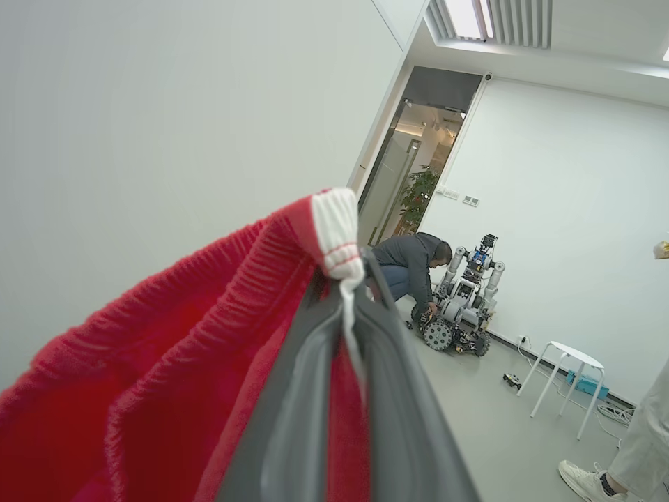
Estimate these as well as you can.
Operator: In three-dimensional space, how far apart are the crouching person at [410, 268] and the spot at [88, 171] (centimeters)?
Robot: 254.7 centimeters
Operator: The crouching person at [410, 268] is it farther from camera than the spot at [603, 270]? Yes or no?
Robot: no
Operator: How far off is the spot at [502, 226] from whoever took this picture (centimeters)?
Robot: 385.3 centimeters
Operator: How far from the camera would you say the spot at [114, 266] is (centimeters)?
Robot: 59.9 centimeters
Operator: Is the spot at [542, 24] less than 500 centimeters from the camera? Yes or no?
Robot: yes
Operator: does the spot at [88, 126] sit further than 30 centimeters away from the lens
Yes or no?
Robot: yes
